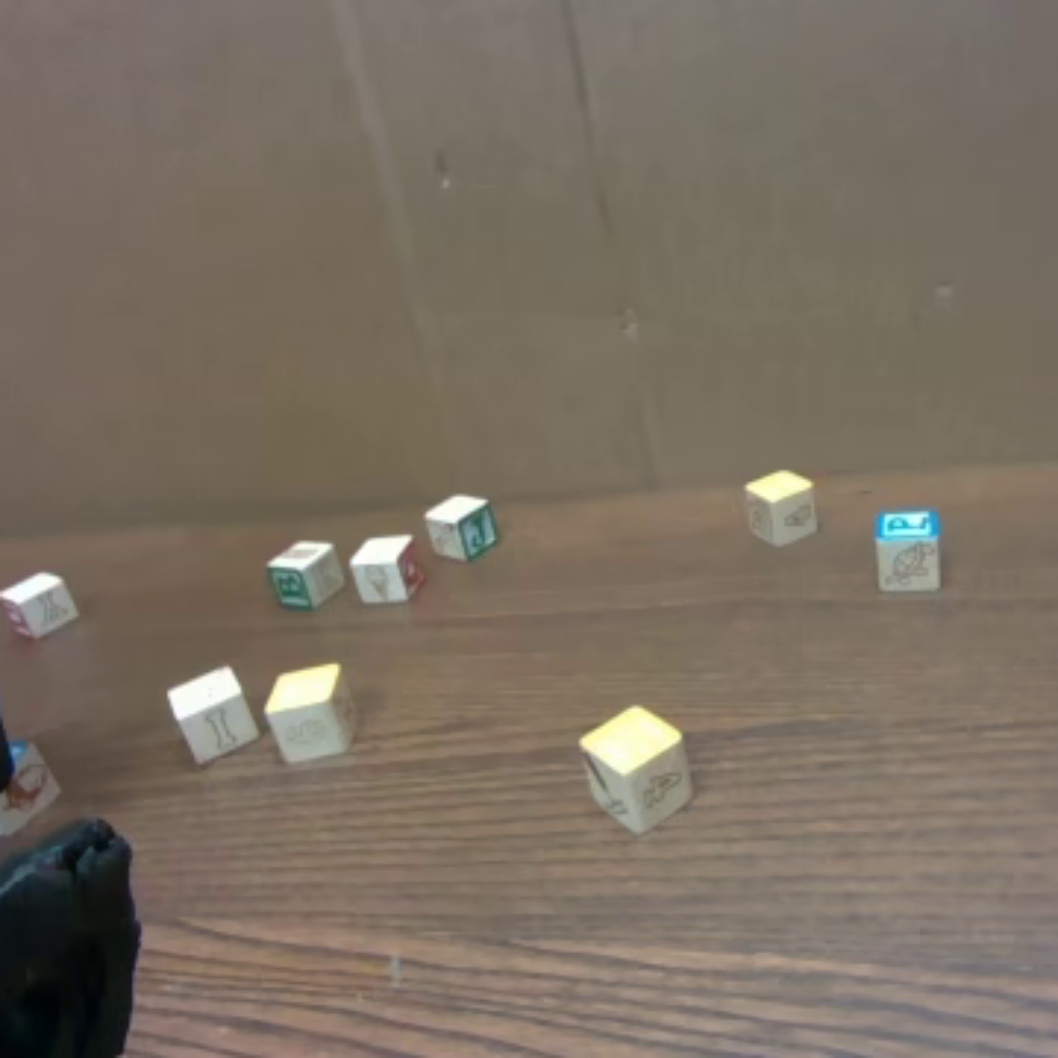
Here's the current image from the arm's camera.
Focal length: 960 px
To keep a tool well away from the whitish pretzel cube located at (633, 747), on which side of the blue-faced cube located at (909, 527) should it wait, right or left in the image?
Answer: Right.
With pixel rows counted downward from the top edge, which has the smaller row number, the green-faced cube located at (307, 571) or the whitish pretzel cube located at (633, 747)?
Answer: The green-faced cube.
Suppose something hits the green-faced cube located at (307, 571) on the side opposite the blue-faced cube located at (909, 527). Does the green-faced cube located at (307, 571) move right or left in the image?
Answer: Right.
When painting this scene from back to front, would the green-faced cube located at (307, 571) be painted before the whitish pretzel cube located at (633, 747)?
Answer: Yes.
